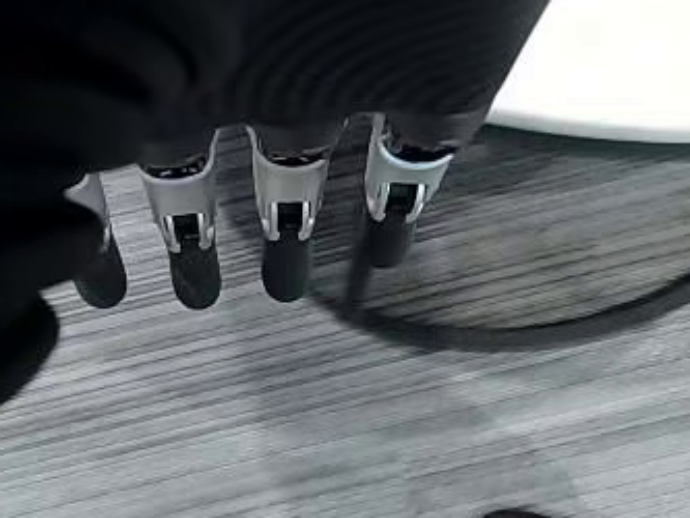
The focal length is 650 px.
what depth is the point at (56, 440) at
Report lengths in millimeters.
535 millimeters
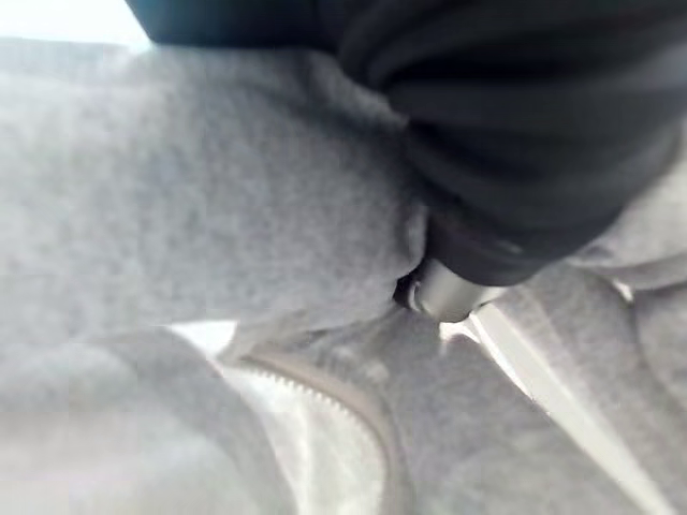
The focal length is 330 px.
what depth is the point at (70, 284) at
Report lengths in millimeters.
62 millimeters
